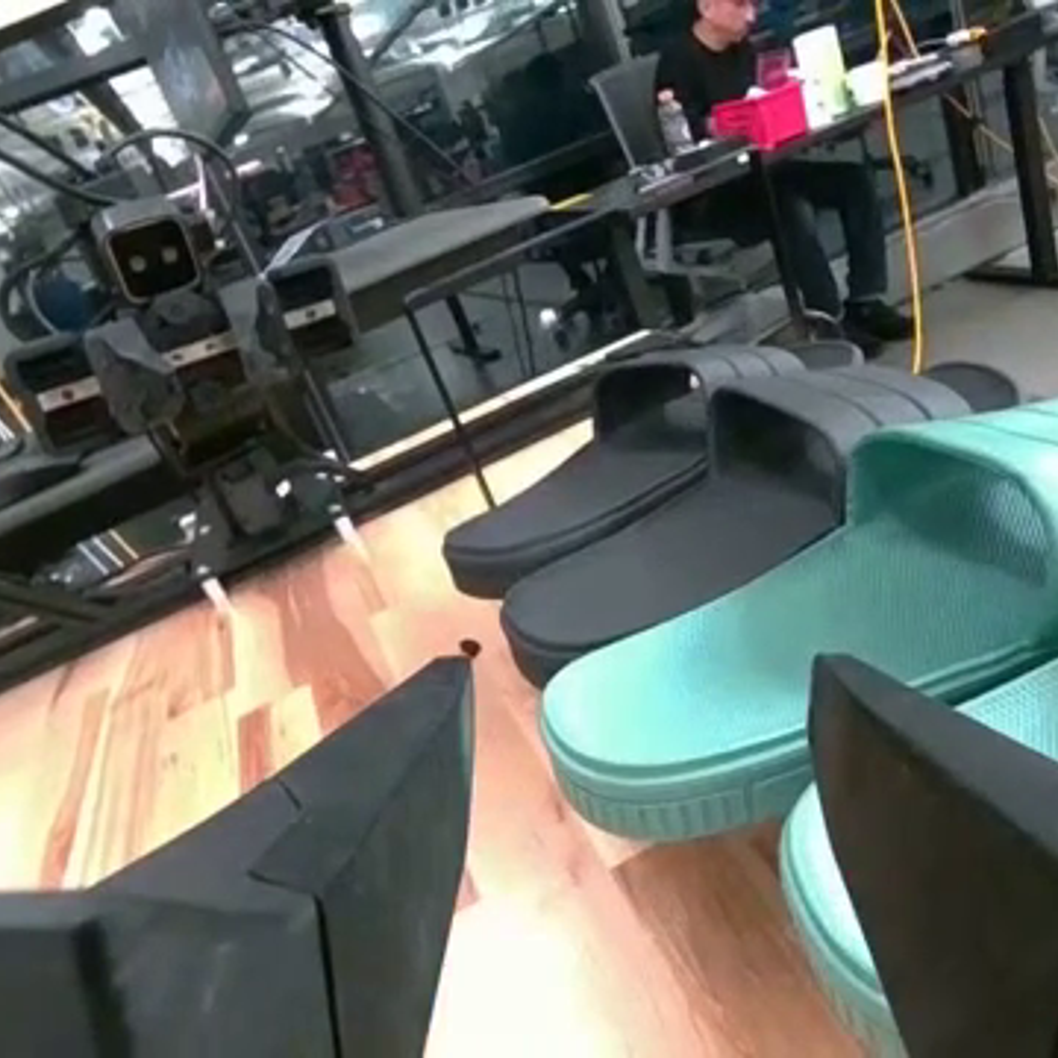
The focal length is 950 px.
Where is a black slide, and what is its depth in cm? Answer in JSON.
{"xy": [797, 504], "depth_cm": 36.4}
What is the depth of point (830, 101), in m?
2.532
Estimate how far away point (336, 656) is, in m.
0.555
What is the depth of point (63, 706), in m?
0.633
